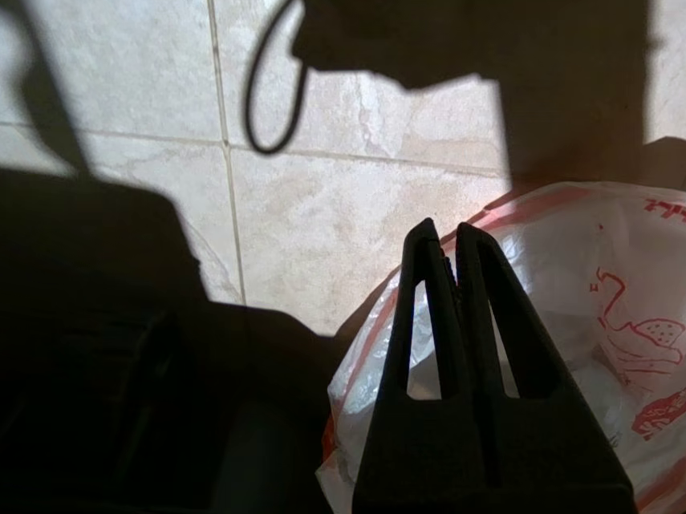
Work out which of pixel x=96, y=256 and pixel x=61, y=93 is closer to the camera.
pixel x=61, y=93
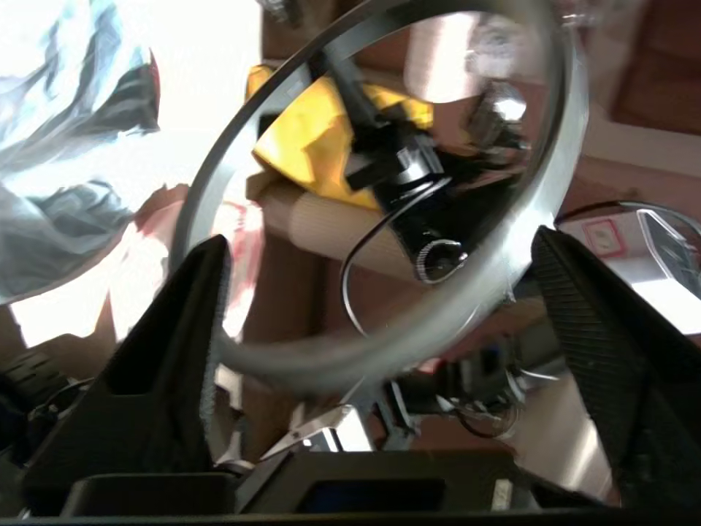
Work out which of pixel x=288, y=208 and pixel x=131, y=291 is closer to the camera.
pixel x=131, y=291
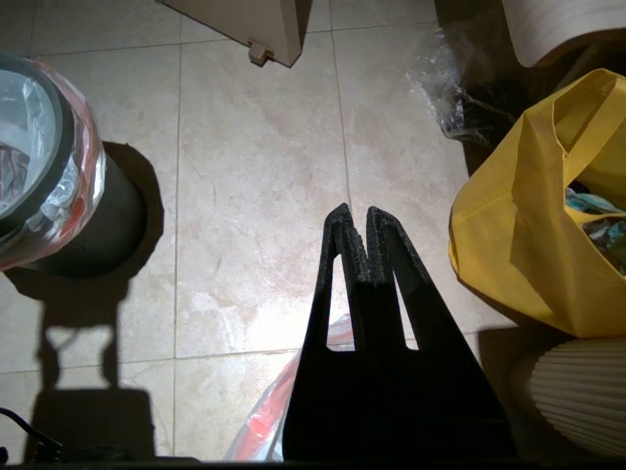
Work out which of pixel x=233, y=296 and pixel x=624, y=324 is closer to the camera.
pixel x=624, y=324
